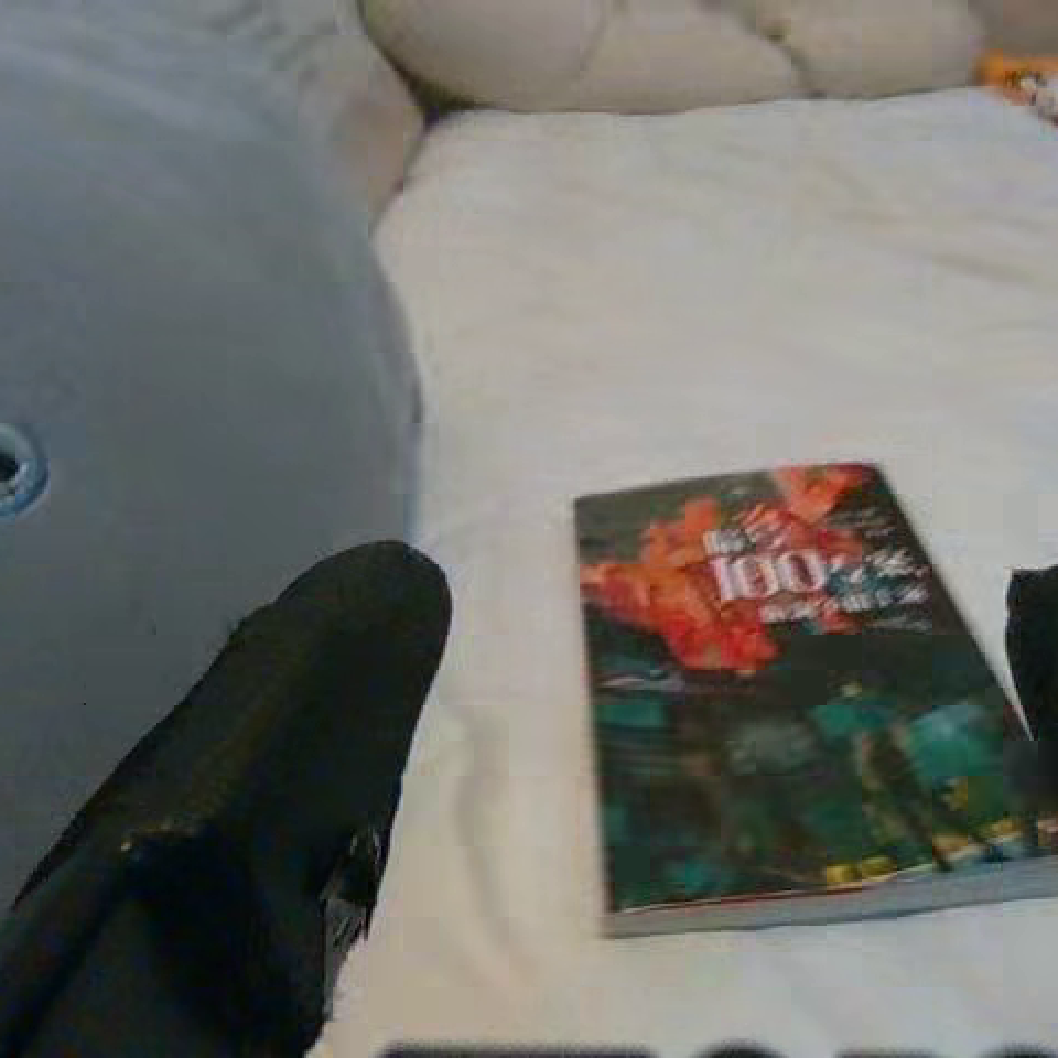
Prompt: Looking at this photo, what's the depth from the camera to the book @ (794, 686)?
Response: 32.2 centimeters

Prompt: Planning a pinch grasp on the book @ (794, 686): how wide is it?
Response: 14.1 centimeters

